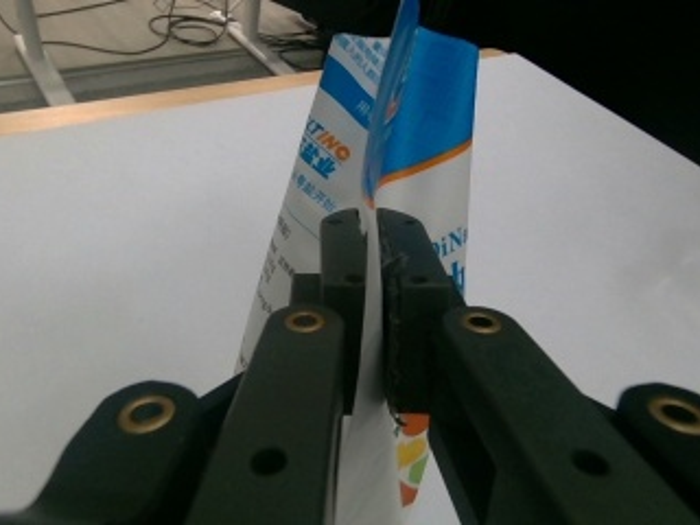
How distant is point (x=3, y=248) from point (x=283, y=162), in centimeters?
around 16.4 cm
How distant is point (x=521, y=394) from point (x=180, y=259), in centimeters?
around 20.6 cm
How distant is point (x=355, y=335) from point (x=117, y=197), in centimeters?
around 21.5 cm
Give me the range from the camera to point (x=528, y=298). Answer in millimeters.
around 282 mm
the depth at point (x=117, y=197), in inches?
around 10.0 in
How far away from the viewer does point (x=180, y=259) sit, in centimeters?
around 23.6 cm
